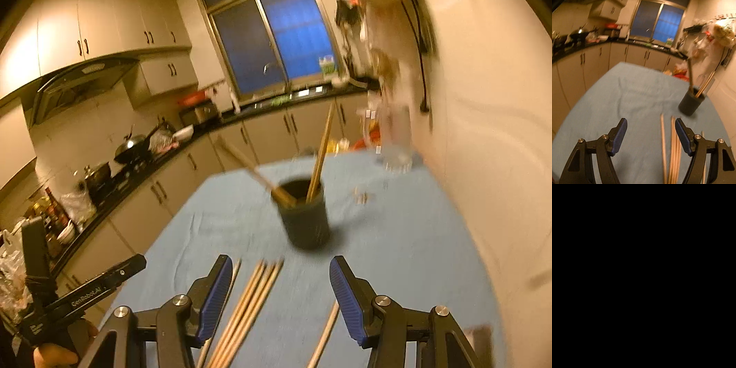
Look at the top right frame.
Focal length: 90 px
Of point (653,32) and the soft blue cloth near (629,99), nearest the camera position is the soft blue cloth near (629,99).
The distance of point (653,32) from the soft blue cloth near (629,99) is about 196 centimeters.
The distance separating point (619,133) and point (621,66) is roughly 53 centimeters.
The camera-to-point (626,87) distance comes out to 37 centimeters.
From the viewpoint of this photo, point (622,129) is 9 centimeters away.
